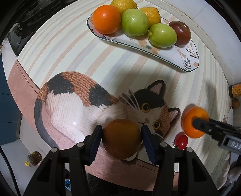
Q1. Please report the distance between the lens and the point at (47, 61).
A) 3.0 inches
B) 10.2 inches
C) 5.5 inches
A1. C)

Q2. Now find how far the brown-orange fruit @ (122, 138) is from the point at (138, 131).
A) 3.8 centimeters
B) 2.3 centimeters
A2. B)

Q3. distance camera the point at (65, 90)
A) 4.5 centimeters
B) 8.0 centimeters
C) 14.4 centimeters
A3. C)

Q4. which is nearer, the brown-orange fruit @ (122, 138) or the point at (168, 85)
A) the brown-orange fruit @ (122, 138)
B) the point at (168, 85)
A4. A)

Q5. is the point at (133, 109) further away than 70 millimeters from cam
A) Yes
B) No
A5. A)

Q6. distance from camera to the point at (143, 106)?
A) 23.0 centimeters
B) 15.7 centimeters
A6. B)

